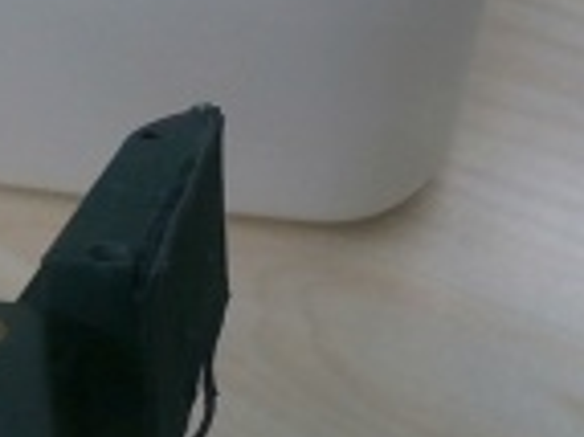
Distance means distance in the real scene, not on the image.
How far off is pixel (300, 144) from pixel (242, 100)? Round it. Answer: 2 centimetres
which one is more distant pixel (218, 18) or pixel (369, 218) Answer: pixel (369, 218)
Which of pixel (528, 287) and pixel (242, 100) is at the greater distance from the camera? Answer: pixel (528, 287)
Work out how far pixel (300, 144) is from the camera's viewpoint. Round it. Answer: 20 centimetres
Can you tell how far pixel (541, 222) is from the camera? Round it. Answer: 24 centimetres
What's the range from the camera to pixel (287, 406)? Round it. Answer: 22 centimetres
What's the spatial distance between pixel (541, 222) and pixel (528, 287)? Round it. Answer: 2 centimetres
